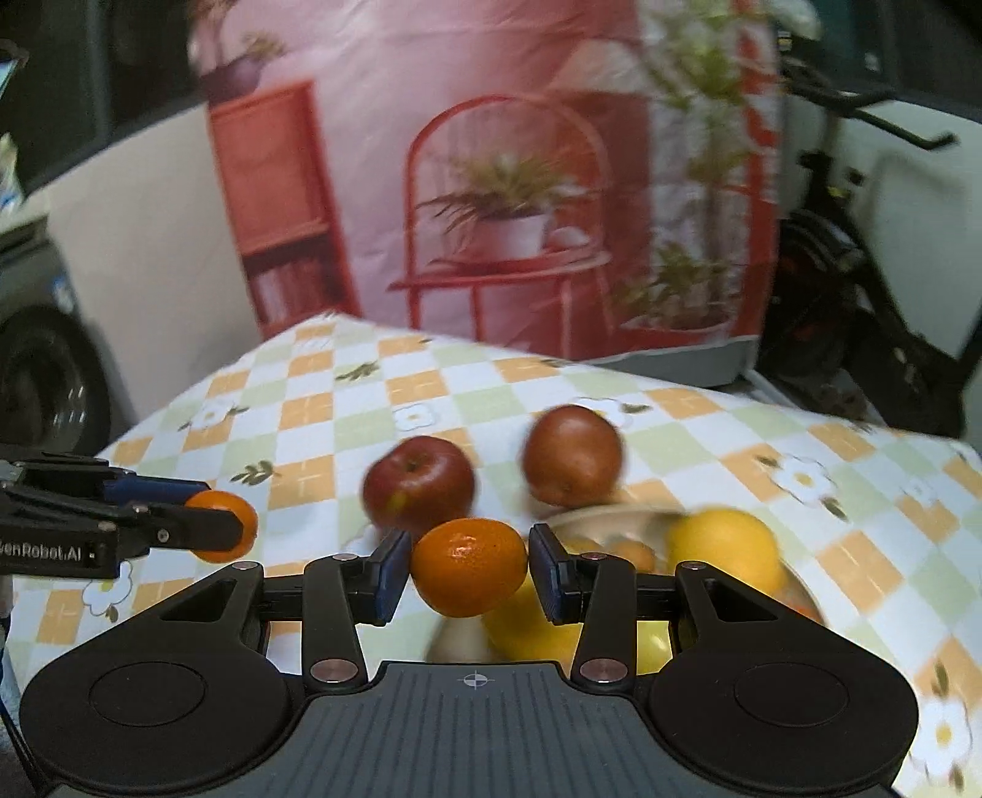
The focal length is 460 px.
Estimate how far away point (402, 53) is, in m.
0.592
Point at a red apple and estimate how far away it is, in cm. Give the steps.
Position in the image: (424, 486)
Endpoints: (366, 512), (469, 461)
Size in the image = sqrt((469 - 366)^2 + (512 - 461)^2) = 115 px
Physical size: about 6.5 cm
Distance = focal length * physical size / size in the image = 460 * 6.5 / 115 = 26.0 cm
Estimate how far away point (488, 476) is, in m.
0.322
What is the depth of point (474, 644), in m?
0.204
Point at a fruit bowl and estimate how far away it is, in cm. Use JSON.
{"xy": [461, 638], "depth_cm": 20.3}
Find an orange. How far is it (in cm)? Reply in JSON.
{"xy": [468, 563], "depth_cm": 12.8}
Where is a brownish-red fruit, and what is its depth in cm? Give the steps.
Position in the image: (574, 450)
Endpoints: (560, 506), (585, 408)
Size in the image = sqrt((585 - 560)^2 + (506 - 408)^2) = 101 px
Physical size: about 6.0 cm
Distance = focal length * physical size / size in the image = 460 * 6.0 / 101 = 27.3 cm
